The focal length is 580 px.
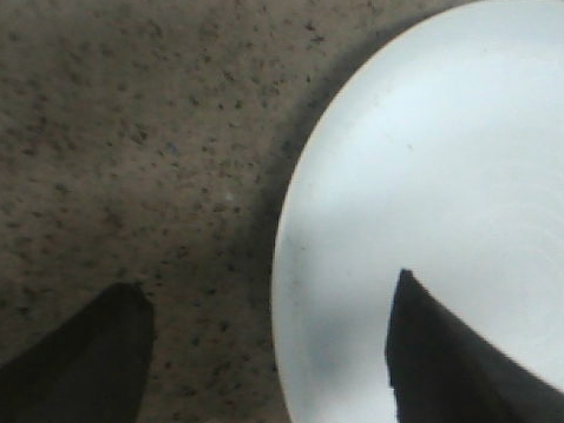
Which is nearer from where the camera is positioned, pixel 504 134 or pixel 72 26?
pixel 72 26

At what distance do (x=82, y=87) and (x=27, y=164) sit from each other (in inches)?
0.98

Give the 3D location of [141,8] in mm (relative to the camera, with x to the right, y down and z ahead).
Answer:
(-40, -57, 162)

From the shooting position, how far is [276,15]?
0.173 m

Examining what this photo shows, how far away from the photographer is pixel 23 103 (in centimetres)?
15.1

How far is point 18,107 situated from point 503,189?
14.8 cm

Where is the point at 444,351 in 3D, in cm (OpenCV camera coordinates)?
(2.7, 2.3, 9.7)

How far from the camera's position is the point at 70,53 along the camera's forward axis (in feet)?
0.509

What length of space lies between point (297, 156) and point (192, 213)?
0.118 feet

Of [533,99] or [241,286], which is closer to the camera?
[241,286]

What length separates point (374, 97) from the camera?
164 mm

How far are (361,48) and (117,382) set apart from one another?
12.4 centimetres

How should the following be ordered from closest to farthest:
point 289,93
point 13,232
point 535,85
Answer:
point 13,232 < point 289,93 < point 535,85

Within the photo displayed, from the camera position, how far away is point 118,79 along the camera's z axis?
0.159 m

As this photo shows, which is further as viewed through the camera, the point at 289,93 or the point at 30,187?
the point at 289,93

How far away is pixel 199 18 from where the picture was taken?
16.7 centimetres

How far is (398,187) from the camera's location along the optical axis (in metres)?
0.178

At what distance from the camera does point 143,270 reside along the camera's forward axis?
0.157 metres

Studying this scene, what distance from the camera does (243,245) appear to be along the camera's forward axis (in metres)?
0.166

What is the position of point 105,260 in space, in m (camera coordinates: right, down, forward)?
(-0.047, 0.013, 0.154)

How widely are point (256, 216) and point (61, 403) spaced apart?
0.091 m

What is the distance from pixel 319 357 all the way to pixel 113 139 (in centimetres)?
8.3

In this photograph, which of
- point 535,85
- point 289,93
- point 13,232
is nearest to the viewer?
point 13,232
